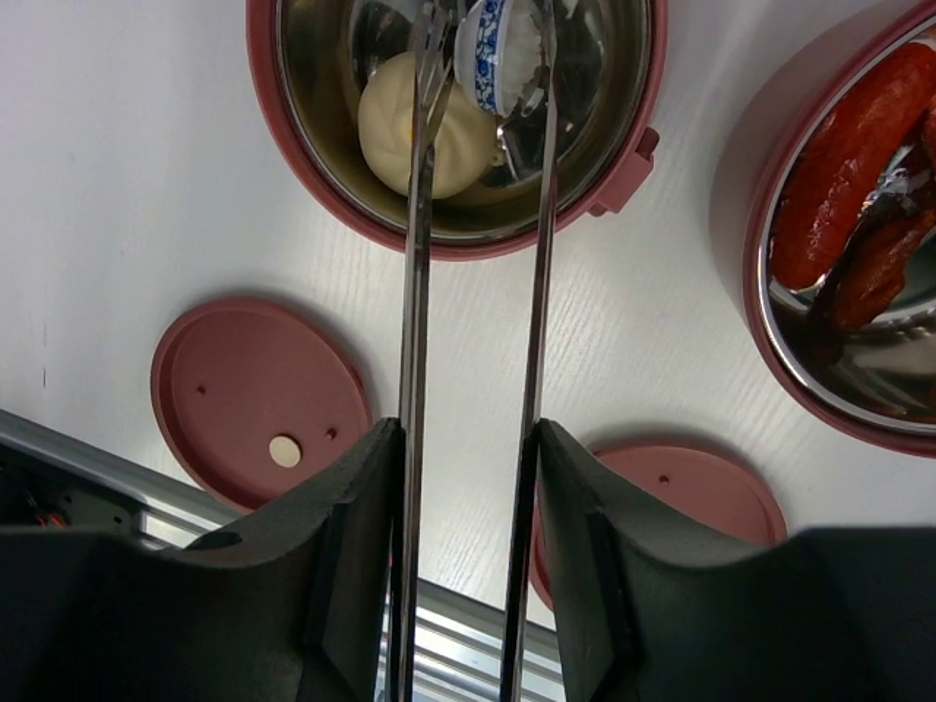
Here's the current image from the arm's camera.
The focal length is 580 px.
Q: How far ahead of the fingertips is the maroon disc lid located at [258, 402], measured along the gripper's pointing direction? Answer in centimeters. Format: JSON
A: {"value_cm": 11.9}
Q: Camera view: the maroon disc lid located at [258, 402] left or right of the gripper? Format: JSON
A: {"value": "left"}
